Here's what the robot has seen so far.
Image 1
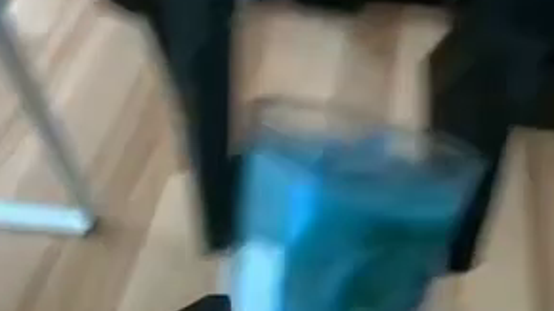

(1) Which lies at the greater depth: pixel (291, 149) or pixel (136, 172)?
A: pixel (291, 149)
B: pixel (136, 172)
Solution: B
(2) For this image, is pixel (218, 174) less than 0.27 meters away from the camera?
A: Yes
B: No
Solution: A
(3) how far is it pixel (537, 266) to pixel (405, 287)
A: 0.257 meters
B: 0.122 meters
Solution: A
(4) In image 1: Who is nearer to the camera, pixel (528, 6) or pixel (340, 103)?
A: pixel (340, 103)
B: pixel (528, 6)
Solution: B
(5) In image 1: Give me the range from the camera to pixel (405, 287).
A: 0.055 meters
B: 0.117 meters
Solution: B
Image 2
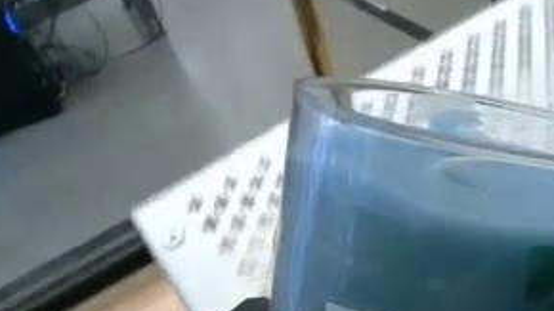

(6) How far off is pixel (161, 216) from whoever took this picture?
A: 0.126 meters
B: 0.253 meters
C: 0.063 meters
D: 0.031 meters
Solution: B
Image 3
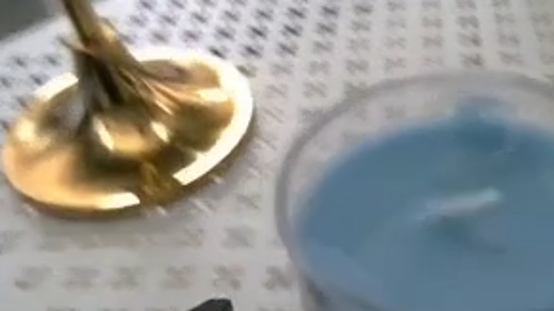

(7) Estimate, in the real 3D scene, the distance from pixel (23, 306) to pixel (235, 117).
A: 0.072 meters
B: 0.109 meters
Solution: A
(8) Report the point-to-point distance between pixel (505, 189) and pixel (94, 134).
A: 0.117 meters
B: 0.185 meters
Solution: A
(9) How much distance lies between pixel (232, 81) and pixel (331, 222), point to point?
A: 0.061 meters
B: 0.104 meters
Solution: B
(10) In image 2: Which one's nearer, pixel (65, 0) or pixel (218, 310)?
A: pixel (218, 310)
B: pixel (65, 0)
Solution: A
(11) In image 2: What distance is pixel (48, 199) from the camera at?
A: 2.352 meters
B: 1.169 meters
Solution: A
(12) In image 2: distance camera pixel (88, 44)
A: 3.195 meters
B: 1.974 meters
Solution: A
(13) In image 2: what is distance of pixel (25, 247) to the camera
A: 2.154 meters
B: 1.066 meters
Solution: A
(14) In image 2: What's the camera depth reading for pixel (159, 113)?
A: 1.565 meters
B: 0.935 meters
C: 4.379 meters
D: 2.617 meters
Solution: D
